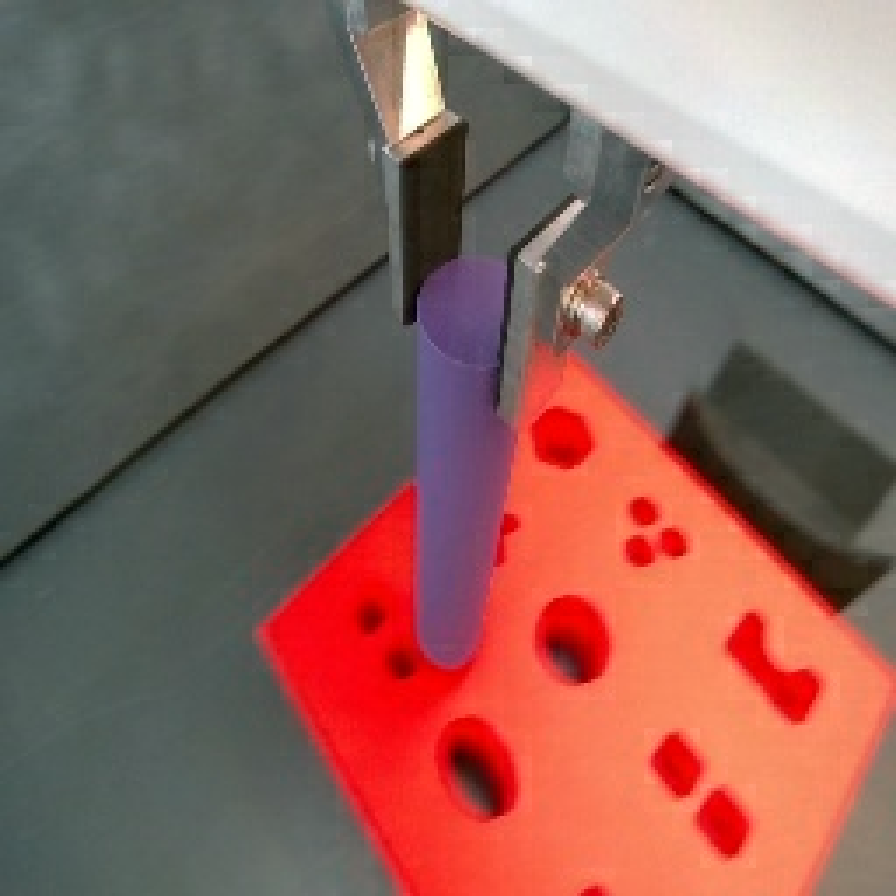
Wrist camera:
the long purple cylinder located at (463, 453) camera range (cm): 17
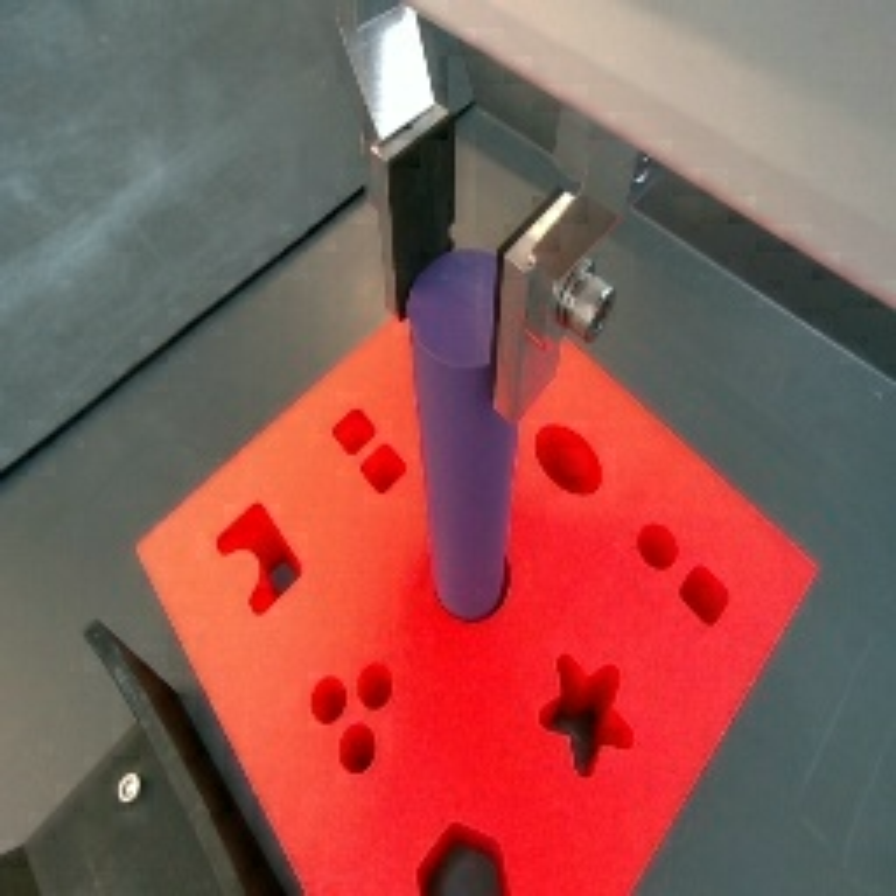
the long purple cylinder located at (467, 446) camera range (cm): 16
